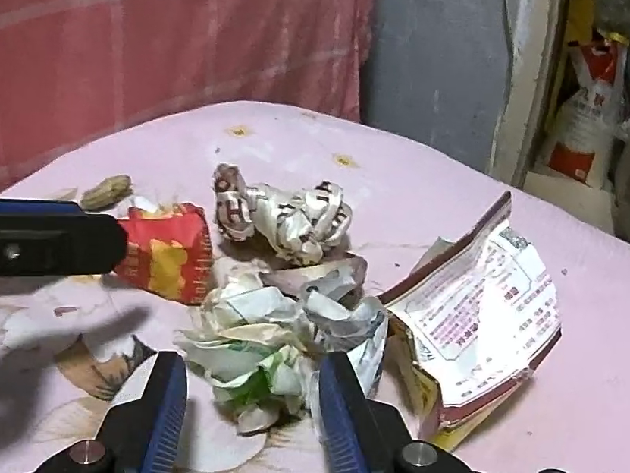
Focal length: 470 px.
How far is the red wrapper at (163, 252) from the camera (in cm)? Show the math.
Real size ~ 3.3 cm
Edge pixels: (161, 295), (167, 210)
Apparent size = sqrt((167 - 161)**2 + (295 - 210)**2) = 85 px
Distance = focal length * real size / apparent size = 470 * 3.3 / 85 = 18.2 cm
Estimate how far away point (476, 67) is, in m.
0.572
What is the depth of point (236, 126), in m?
0.298
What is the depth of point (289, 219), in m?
0.190
